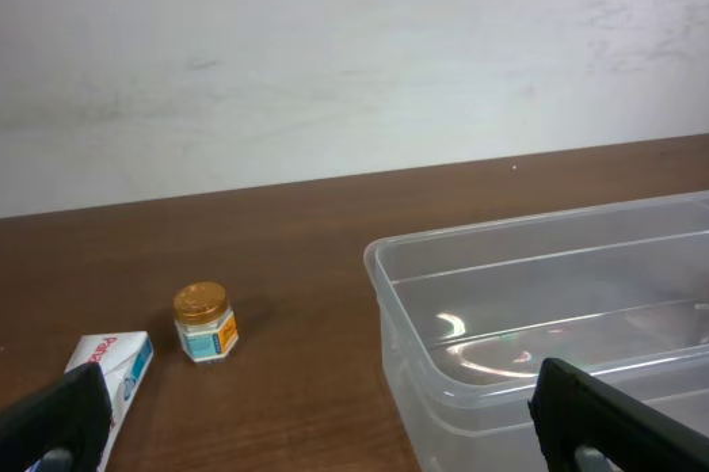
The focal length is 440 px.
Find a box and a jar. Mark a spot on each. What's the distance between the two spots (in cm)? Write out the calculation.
Box: pixel (599, 288), depth ≈ 33.5 cm
Jar: pixel (205, 322), depth ≈ 31.8 cm
Difference across the image ≈ 29.8 cm
Depth difference = 33.5 - 31.8 = 1.7 cm
Total distance = √(difference across the image² + depth difference²) = √(29.8² + 1.7²) = 29.8 cm
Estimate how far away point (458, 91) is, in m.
0.613
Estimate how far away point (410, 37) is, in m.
0.569
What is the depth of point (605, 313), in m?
0.349
